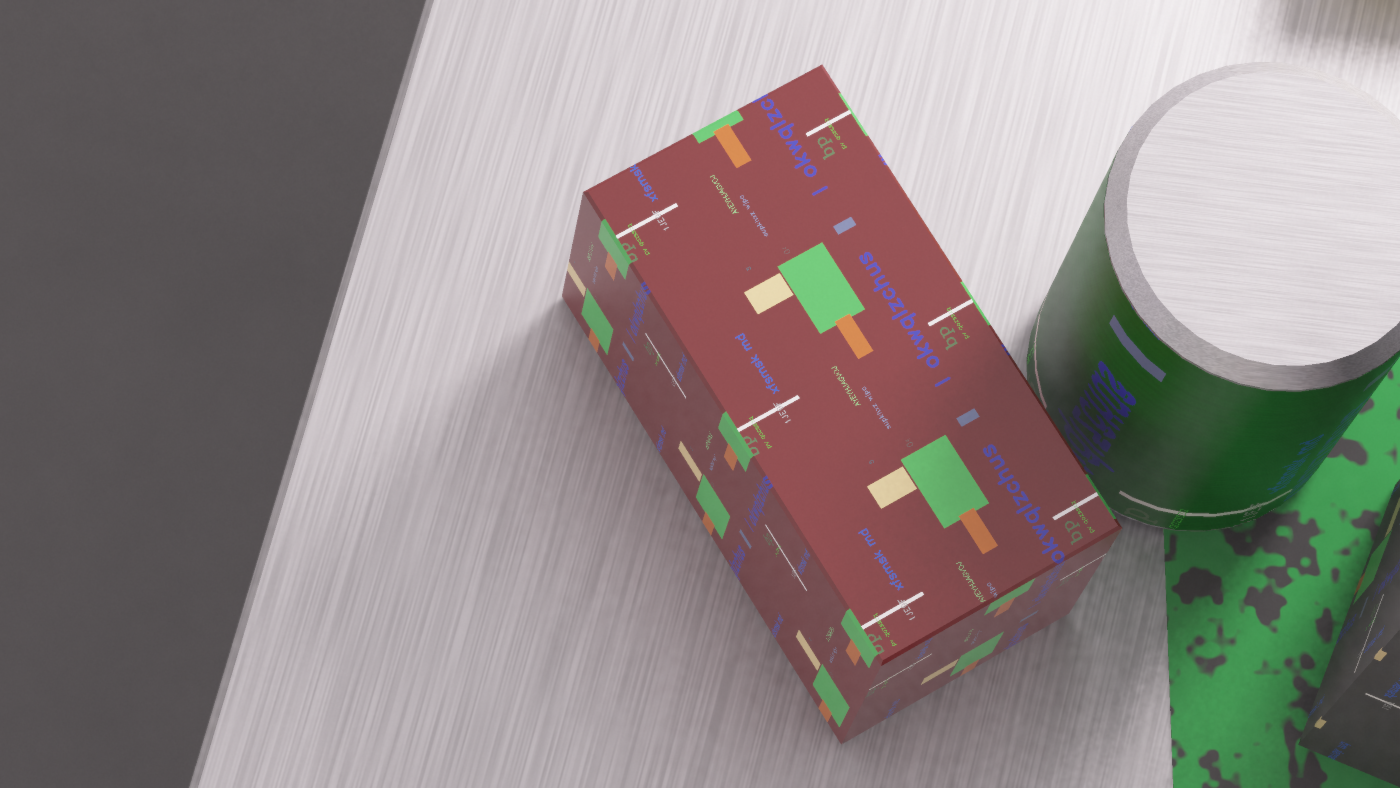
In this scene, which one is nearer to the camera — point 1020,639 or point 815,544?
point 815,544

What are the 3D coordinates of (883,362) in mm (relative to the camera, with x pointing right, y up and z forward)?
(40, 7, 1010)

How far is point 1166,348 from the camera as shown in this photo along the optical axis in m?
0.98

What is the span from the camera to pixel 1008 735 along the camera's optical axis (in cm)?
105.8

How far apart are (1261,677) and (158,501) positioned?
86.5 cm

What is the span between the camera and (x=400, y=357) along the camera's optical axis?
1073 millimetres

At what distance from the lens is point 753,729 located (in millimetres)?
1053

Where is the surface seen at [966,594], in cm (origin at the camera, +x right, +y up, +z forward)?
(5.7, -4.3, 99.5)

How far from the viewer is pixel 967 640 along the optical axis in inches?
40.24

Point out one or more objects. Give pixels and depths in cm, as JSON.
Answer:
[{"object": "box", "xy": [833, 402], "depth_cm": 100.6}]

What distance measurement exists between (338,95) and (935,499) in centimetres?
95.5

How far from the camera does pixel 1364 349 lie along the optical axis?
0.98 m

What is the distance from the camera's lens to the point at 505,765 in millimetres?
1045

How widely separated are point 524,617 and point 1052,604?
0.12 metres

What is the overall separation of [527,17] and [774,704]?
6.89 inches

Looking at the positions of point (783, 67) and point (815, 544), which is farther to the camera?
point (783, 67)

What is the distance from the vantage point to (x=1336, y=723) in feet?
3.41
